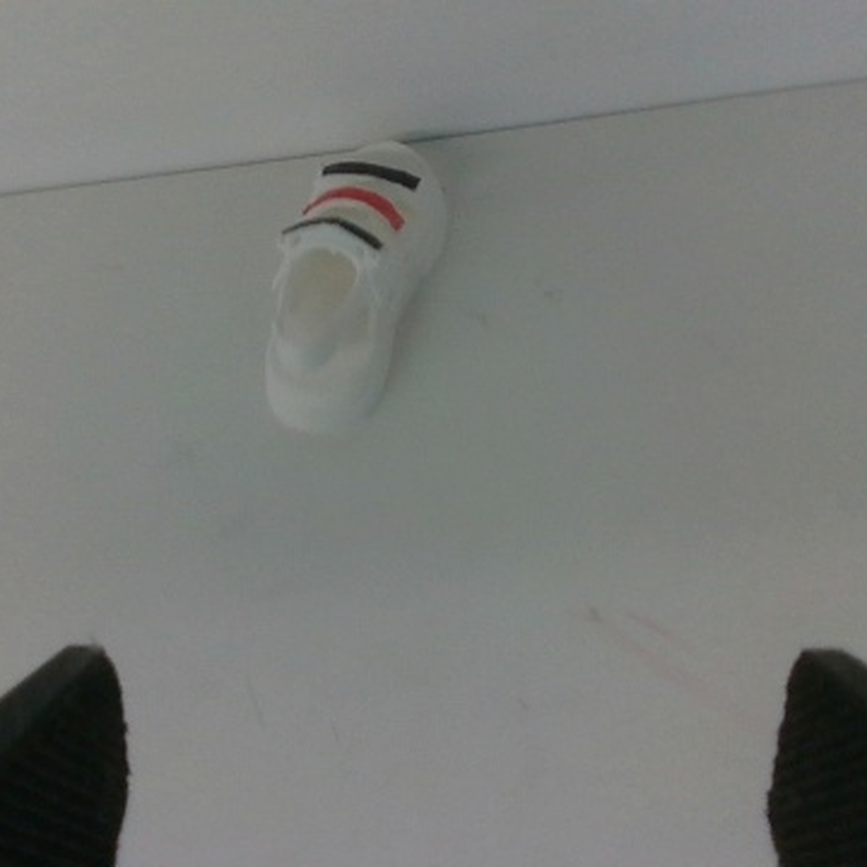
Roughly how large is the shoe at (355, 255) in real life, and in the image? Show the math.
Actual size ≈ 12.5 cm
Opposite edges: (284, 425), (402, 145)
Size in the image = √((402 - 284)² + (425 - 145)²) = 304 px
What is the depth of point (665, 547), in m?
0.388
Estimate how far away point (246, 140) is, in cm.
48.7
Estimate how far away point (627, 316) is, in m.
0.432
